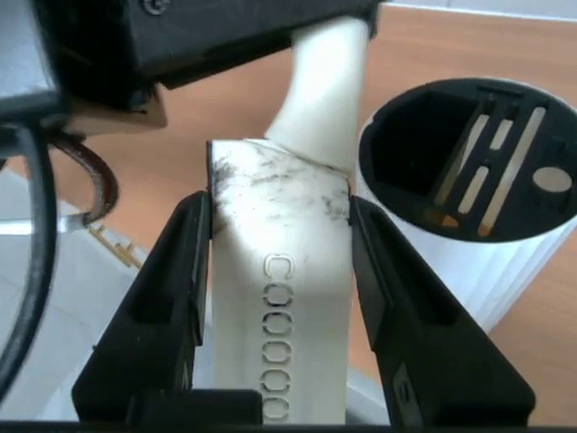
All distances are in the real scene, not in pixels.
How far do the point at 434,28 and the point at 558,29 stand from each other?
0.165 metres

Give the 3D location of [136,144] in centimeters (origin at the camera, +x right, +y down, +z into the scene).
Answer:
(-26.0, -12.2, 64.6)

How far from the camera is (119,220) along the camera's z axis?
21.47 inches

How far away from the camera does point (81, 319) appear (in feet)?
3.764

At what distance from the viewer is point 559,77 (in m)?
0.558

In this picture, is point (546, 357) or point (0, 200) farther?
point (0, 200)

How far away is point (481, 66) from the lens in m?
0.604

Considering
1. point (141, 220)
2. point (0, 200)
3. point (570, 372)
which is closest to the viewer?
point (570, 372)

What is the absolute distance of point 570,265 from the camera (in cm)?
39.9

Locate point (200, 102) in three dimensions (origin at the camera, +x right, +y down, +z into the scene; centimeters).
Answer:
(-15.9, -20.2, 68.8)

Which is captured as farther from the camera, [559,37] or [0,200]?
[0,200]

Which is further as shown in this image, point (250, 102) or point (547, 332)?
point (250, 102)

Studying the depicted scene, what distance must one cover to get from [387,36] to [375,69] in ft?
0.320

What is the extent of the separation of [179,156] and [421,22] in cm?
45.5

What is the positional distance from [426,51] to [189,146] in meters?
0.409

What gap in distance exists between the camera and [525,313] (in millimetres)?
381

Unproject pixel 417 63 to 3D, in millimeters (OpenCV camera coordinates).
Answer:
(200, -241, 636)

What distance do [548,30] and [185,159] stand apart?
55.5 centimetres

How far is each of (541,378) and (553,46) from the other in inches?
18.21

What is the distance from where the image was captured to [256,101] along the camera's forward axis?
65.7cm

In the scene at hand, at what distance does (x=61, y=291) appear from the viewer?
1.064m

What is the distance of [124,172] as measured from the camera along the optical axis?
0.606 m

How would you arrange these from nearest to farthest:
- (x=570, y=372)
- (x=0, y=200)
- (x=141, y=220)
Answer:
(x=570, y=372) < (x=141, y=220) < (x=0, y=200)
